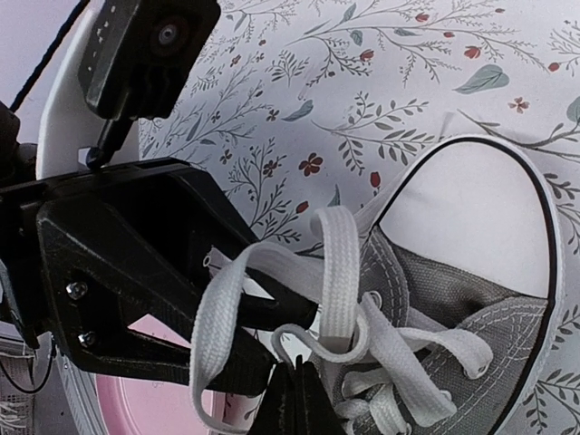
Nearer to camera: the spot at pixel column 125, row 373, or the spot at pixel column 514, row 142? It's the spot at pixel column 125, row 373.
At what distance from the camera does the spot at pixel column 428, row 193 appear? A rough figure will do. I'd estimate 0.10 metres.
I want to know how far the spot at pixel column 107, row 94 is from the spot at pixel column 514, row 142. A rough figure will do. I get 0.17 metres.
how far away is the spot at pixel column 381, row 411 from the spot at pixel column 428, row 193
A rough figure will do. My estimate is 0.08 metres.
